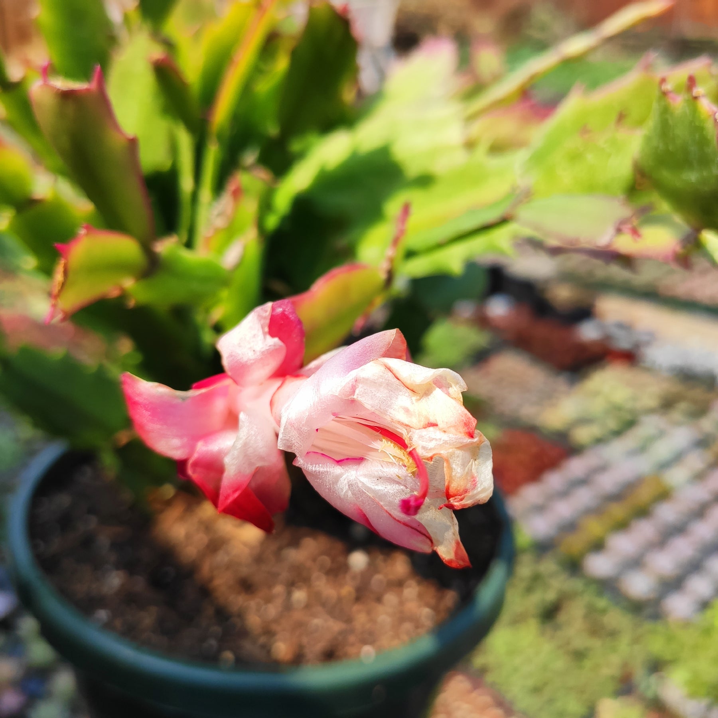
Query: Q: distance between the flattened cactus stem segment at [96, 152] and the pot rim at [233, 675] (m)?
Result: The direct distance between the flattened cactus stem segment at [96, 152] and the pot rim at [233, 675] works out to 0.133 m.
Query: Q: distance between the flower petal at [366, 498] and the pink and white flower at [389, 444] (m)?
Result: The direct distance between the flower petal at [366, 498] and the pink and white flower at [389, 444] works out to 0.010 m.
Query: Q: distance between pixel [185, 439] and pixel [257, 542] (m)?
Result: The direct distance between pixel [185, 439] and pixel [257, 542] works out to 0.147 m.
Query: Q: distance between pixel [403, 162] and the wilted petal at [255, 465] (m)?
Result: The direct distance between pixel [403, 162] and the wilted petal at [255, 465] works out to 0.127 m.
